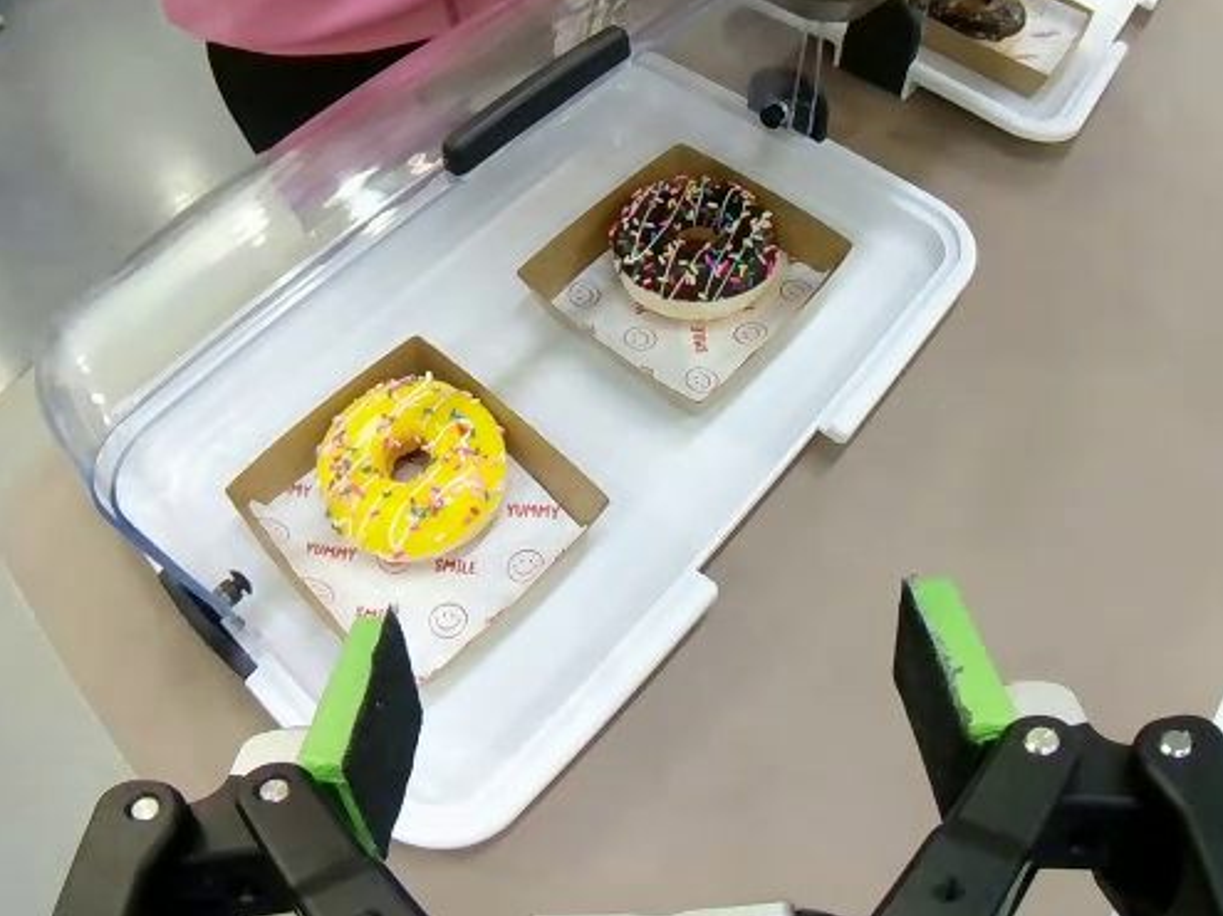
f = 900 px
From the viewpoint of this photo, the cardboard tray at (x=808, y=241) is 51.4 cm away.
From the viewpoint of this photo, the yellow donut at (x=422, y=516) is 40.1 cm away.
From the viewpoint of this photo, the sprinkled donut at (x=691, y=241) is 48.5 cm away.
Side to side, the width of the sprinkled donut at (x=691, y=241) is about 9.0 cm.
